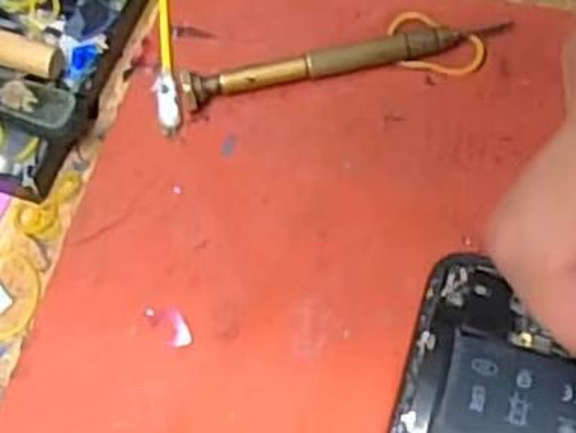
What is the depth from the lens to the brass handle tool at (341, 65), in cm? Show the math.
Opposite edges: (181, 93), (509, 28)
Real size across the line of sight ≈ 10.9 cm
Size in the image = √((509 - 181)² + (93 - 28)²) = 334 px
Focal length ≈ 930 px
Depth = focal length · real size / size in the image = 930 · 10.9 / 334 = 30.4 cm
